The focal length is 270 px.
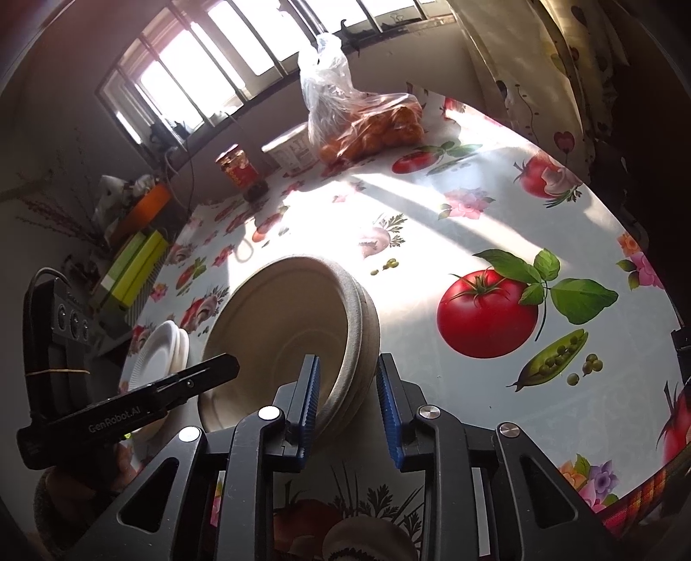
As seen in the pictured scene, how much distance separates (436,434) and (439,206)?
226 millimetres

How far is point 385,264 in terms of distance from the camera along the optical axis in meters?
0.228

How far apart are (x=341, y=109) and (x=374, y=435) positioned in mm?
479

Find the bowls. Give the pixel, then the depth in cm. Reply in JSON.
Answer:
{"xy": [284, 332], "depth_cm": 19.5}

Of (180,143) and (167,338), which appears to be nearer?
(167,338)

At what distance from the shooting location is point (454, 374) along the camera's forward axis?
5.61 inches

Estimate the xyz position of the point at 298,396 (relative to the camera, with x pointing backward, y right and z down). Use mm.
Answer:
(-89, -17, 37)

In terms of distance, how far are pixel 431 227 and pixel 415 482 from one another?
20.4 centimetres

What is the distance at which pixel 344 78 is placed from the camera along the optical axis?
0.290m

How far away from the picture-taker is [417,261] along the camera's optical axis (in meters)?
0.212

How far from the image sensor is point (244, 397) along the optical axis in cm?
16.9

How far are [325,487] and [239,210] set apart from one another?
0.606 meters

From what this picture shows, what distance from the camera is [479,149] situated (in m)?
0.272

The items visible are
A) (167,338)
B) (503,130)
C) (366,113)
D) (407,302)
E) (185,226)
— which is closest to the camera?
(407,302)

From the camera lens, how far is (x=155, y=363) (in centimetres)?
31.2

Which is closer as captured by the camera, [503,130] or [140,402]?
[140,402]

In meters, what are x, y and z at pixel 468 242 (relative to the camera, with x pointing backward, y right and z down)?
(-0.197, 0.101, -0.041)

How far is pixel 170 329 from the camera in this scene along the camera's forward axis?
306mm
